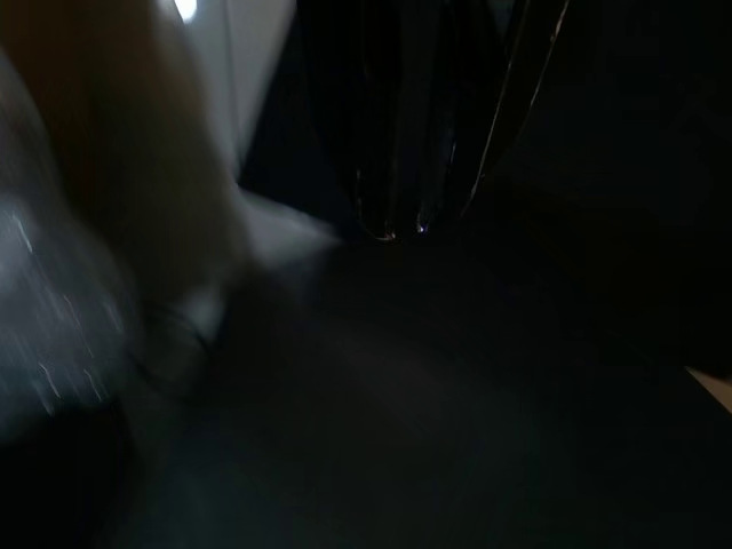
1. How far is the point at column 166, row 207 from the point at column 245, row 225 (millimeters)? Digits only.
147
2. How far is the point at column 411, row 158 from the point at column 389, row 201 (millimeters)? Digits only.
11
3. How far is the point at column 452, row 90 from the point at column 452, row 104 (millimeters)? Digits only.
2
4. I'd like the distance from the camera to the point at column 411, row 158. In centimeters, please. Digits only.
7.7
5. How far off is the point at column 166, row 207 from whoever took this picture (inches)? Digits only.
33.1
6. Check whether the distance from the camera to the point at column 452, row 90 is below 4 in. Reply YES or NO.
YES
